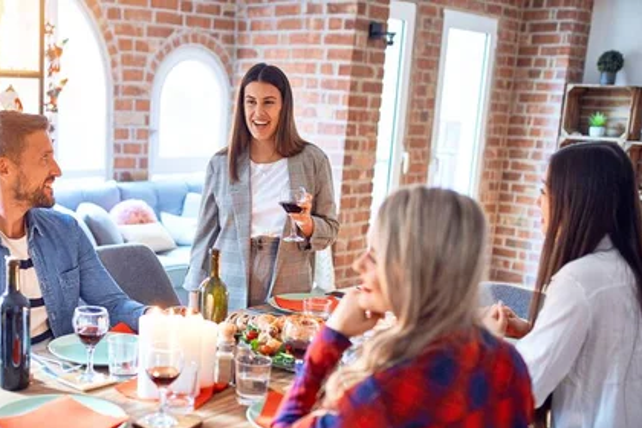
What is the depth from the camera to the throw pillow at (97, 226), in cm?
443.8
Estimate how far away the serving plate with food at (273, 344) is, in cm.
200.2
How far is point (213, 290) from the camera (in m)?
2.211
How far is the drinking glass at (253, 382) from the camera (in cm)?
172.5
